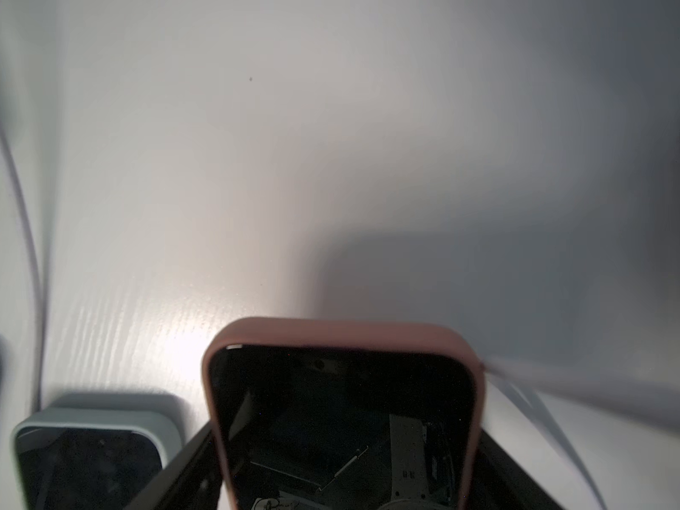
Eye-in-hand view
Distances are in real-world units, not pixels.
From the spot at (60, 489), how far is the spot at (359, 445)? No need to be exact. Tell me briefly. Roughly 14 centimetres in a straight line.
From the spot at (592, 403), how far is the spot at (464, 205)? No need to be exact. Tell me briefly. Roughly 9 centimetres in a straight line.
From the spot at (95, 225), how far is the spot at (536, 278)? No need to be exact. Tell me briefly. Roughly 18 centimetres in a straight line.
Can you tell how far the spot at (464, 205) is from the camera? No need to be exact. Answer in a sentence. I'd estimate 11 centimetres.
Between the spot at (60, 489) and the spot at (359, 445), which is further from where the shot was taken? Answer in a sentence. That would be the spot at (60, 489).
